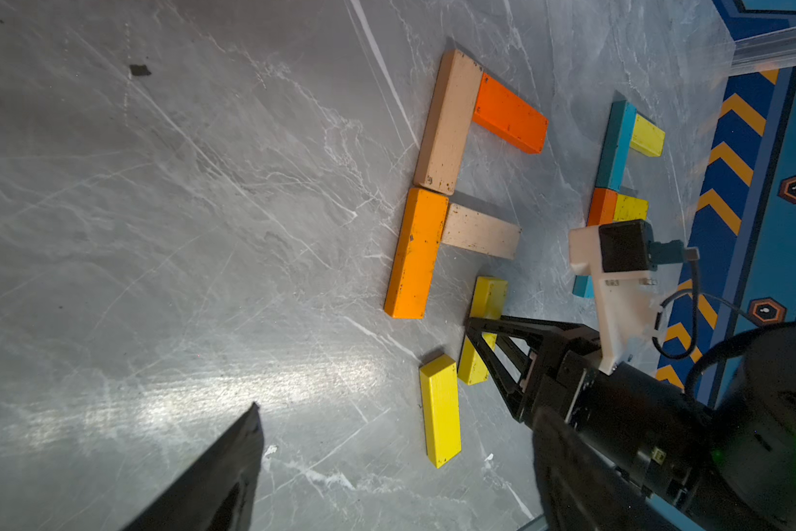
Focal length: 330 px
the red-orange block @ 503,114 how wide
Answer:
3.5cm
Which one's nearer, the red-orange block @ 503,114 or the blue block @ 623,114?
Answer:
The red-orange block
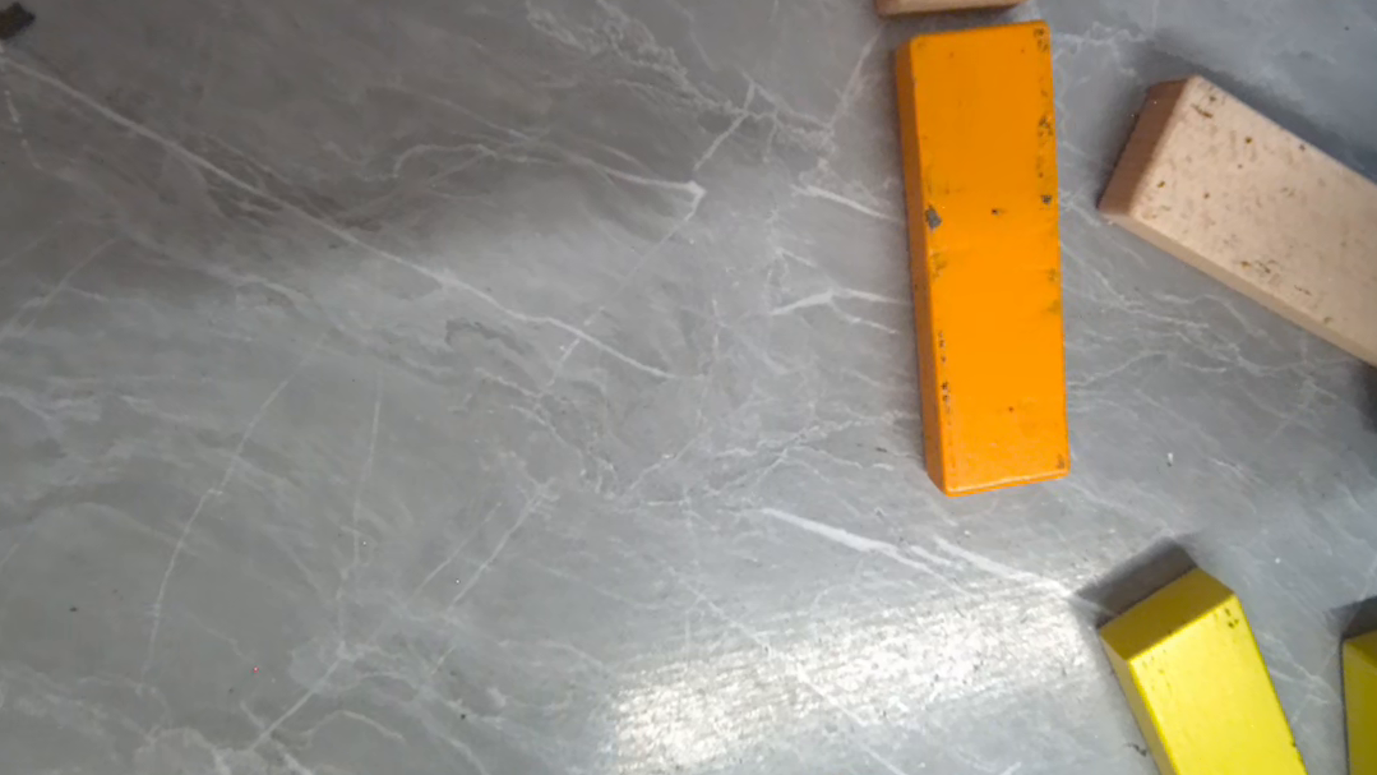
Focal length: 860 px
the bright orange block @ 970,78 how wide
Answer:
3.0cm
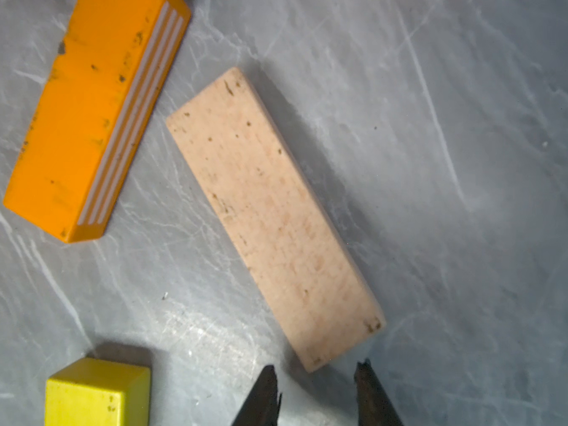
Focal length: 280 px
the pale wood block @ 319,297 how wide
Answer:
2.9cm
